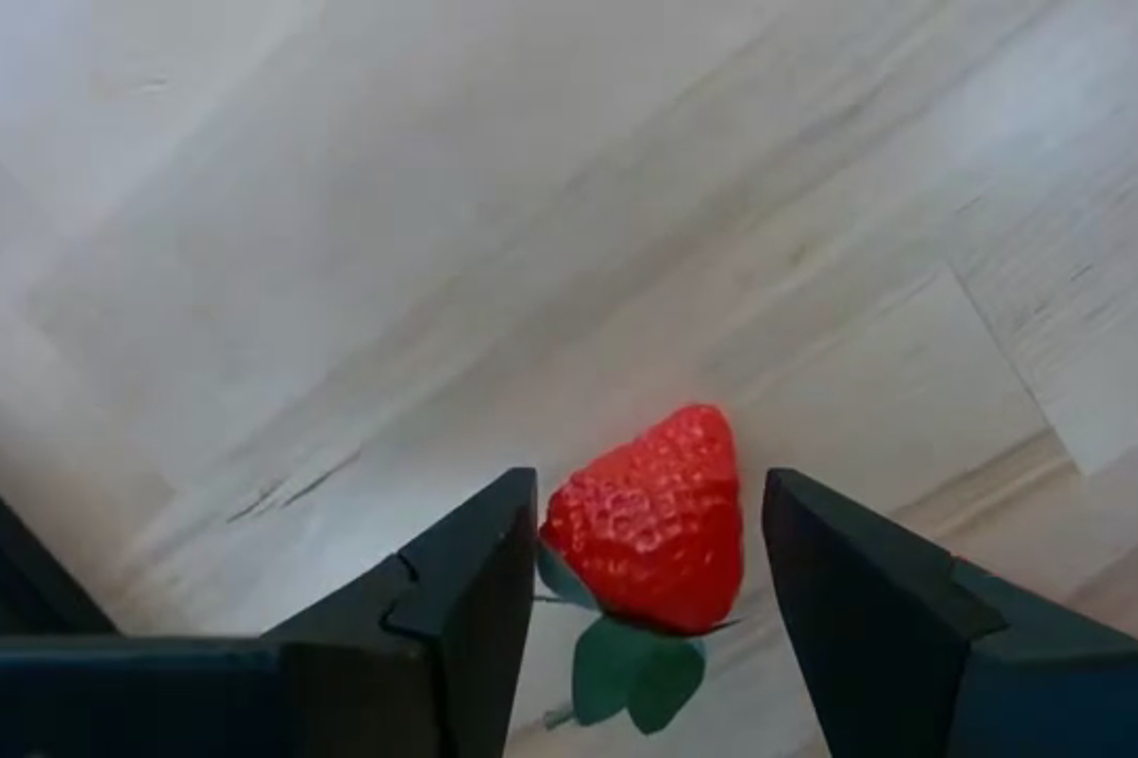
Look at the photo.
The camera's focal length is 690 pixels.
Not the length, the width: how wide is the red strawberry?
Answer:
1.0 in.
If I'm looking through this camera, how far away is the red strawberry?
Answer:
3.8 in.
